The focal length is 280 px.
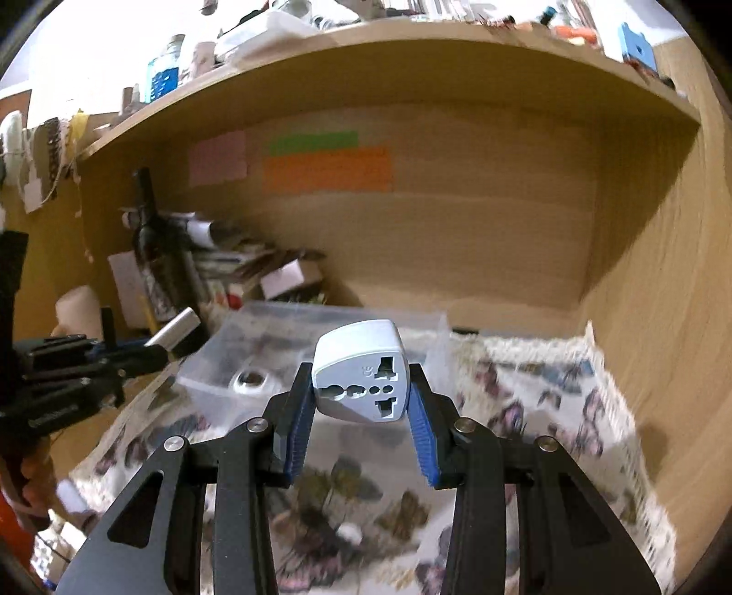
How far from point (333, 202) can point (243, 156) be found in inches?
7.02

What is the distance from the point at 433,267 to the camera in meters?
0.404

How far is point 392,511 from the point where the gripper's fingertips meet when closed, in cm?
14.3

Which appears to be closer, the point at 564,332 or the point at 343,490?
the point at 343,490

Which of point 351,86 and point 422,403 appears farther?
point 351,86

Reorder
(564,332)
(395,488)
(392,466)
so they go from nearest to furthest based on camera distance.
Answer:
(395,488), (392,466), (564,332)

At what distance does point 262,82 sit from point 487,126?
0.905 ft

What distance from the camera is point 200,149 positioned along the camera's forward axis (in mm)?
398

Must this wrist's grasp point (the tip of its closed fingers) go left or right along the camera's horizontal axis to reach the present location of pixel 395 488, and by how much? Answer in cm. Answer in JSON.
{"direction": "right", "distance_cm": 3.0}

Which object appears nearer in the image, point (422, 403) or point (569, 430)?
point (422, 403)

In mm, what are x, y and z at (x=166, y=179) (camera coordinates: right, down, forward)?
(-396, -257, 443)

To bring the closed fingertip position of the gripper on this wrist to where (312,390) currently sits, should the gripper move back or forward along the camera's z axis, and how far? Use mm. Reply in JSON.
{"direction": "back", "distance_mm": 23}

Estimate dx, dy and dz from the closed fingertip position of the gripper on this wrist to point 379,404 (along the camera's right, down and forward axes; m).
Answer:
(0.008, 0.005, -0.017)

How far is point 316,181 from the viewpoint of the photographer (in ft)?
1.271

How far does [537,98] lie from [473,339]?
318mm

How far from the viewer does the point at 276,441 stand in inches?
2.89

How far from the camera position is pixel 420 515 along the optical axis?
0.177 m

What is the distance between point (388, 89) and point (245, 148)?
26.1 cm

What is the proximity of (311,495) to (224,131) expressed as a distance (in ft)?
1.681

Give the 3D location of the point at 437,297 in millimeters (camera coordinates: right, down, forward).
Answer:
(121, -10, 423)

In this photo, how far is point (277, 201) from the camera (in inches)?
16.39

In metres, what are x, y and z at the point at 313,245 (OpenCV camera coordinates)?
(-0.071, -0.093, 0.438)

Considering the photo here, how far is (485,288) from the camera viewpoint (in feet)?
1.296

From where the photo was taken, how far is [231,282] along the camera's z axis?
1.245 feet

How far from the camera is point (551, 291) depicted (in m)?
0.362

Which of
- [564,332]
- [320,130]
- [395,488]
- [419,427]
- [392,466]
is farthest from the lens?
[564,332]

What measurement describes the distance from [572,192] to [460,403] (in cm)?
32.3
